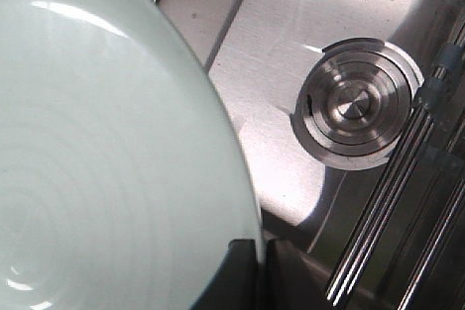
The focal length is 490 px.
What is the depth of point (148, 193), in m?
0.137
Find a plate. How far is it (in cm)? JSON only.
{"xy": [99, 192], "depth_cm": 14.2}
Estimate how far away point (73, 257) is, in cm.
14.4
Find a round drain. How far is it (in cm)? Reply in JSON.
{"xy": [353, 109], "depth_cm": 50.6}
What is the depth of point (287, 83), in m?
0.530
